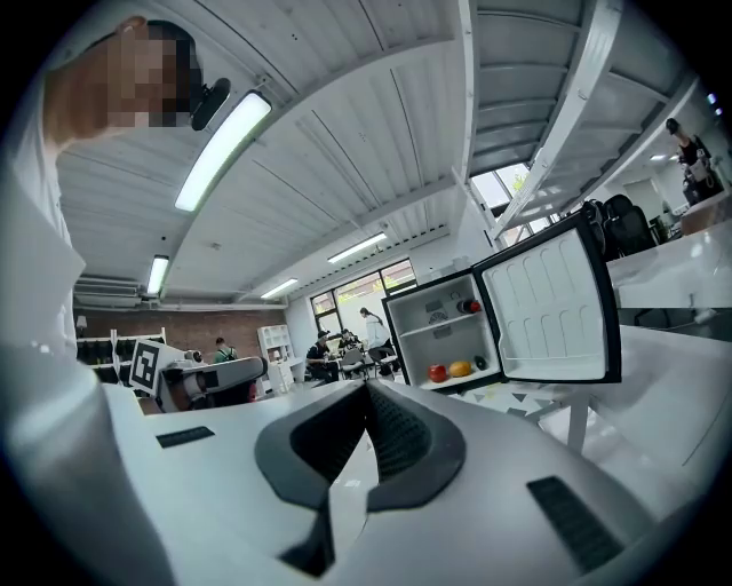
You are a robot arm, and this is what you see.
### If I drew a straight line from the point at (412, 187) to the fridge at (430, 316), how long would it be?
About 7.7ft.

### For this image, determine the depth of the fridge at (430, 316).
About 2.8ft.

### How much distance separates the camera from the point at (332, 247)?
About 10.8ft.

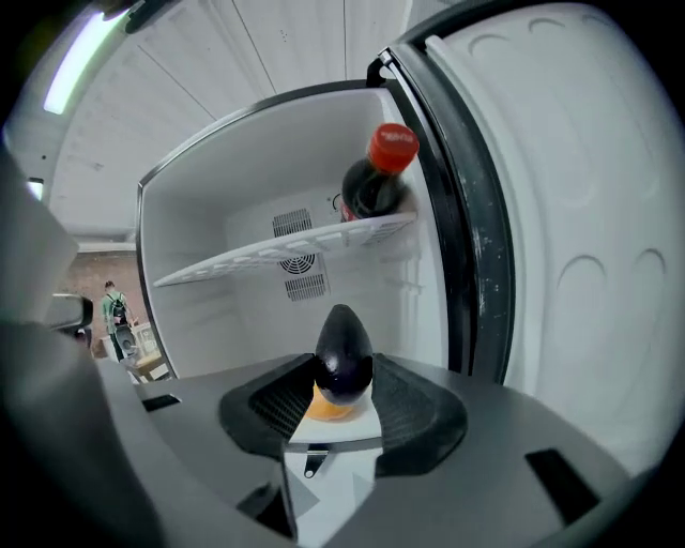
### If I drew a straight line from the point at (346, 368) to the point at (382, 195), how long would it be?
About 0.4ft.

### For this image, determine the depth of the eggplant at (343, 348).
About 0.3ft.

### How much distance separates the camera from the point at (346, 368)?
About 0.3ft.

